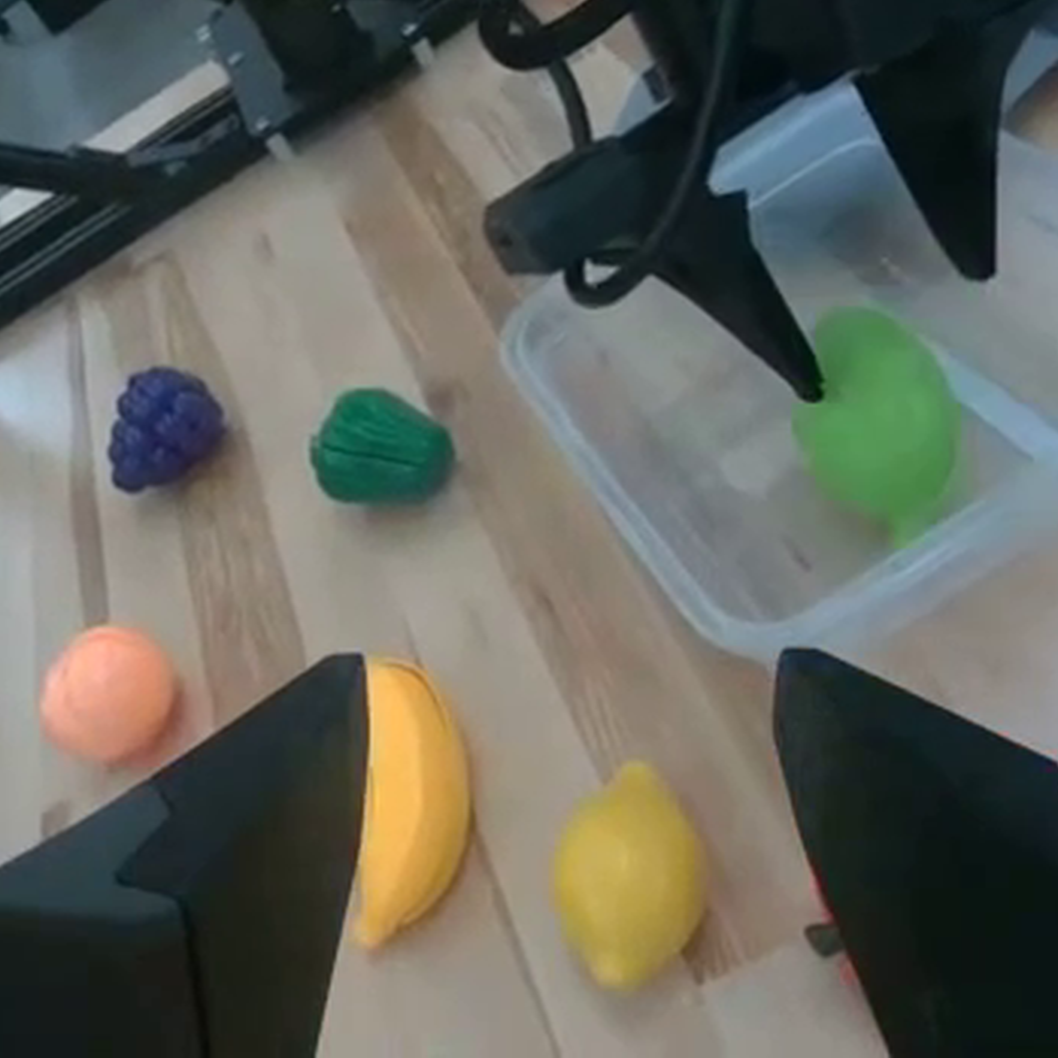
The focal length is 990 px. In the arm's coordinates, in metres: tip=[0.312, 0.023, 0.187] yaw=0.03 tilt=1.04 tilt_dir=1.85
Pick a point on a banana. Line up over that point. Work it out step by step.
Banana: pixel (410, 801)
Going straight down, the gripper lands at: (815, 1004)
Gap right in the picture ≈ -0.109 m
Gap up in the picture ≈ 0.060 m
Picture right, in the arm's axes = (cos(yaw), sin(yaw)) = (cos(0.03), sin(0.03)) = (1.000, 0.030)
Picture up, in the arm's axes = (-sin(yaw), cos(yaw)) = (-0.030, 1.000)
Move = gap right × picture right + gap up × picture up = -0.109 × (1.000, 0.030) + 0.060 × (-0.030, 1.000) = (-0.111, 0.057) m
Goal = tip + move = (0.312, 0.023) + (-0.111, 0.057) = (0.201, 0.080) m
Distance to move = √((-0.111)² + 0.057²) = 0.125 m
Lined up already (within 0.02 m)? 0.125 ≥ 0.02, so no
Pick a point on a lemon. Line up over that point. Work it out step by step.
Lemon: pixel (629, 871)
Going straight down, the gripper lands at: (815, 1004)
Gap right in the picture ≈ -0.038 m
Gap up in the picture ≈ 0.028 m
Picture right, in the arm's axes = (cos(yaw), sin(yaw)) = (cos(0.03), sin(0.03)) = (1.000, 0.030)
Picture up, in the arm's axes = (-sin(yaw), cos(yaw)) = (-0.030, 1.000)
Move = gap right × picture right + gap up × picture up = -0.038 × (1.000, 0.030) + 0.028 × (-0.030, 1.000) = (-0.039, 0.027) m
Goal = tip + move = (0.312, 0.023) + (-0.039, 0.027) = (0.273, 0.050) m
Distance to move = √((-0.039)² + 0.027²) = 0.047 m
Lined up already (within 0.02 m)? 0.047 ≥ 0.02, so no
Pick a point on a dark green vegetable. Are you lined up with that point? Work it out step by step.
Dark green vegetable: pixel (380, 447)
Going straight down, the gripper lands at: (815, 1004)
Gap right in the picture ≈ -0.127 m
Gap up in the picture ≈ 0.207 m
Picture right, in the arm's axes = (cos(yaw), sin(yaw)) = (cos(0.03), sin(0.03)) = (1.000, 0.030)
Picture up, in the arm's axes = (-sin(yaw), cos(yaw)) = (-0.030, 1.000)
Move = gap right × picture right + gap up × picture up = -0.127 × (1.000, 0.030) + 0.207 × (-0.030, 1.000) = (-0.133, 0.203) m
Goal = tip + move = (0.312, 0.023) + (-0.133, 0.203) = (0.179, 0.226) m
Distance to move = √((-0.133)² + 0.203²) = 0.243 m
Lined up (within 0.02 m)? 0.243 ≥ 0.02, so no
